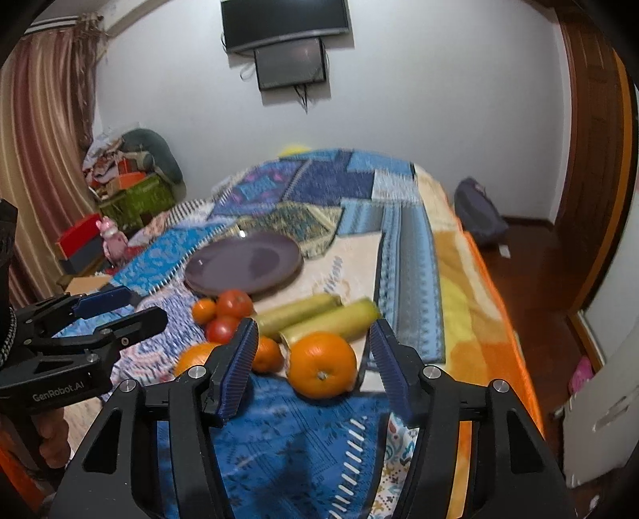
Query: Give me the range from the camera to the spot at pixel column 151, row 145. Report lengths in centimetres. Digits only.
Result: 130.8
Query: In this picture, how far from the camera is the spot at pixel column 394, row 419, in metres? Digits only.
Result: 0.163
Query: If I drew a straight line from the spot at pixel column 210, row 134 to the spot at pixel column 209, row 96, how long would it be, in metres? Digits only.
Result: 0.276
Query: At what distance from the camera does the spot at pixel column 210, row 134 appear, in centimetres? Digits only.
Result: 140.4
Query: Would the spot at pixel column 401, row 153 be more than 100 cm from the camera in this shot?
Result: yes
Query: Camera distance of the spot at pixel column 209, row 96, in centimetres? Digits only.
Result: 124.4
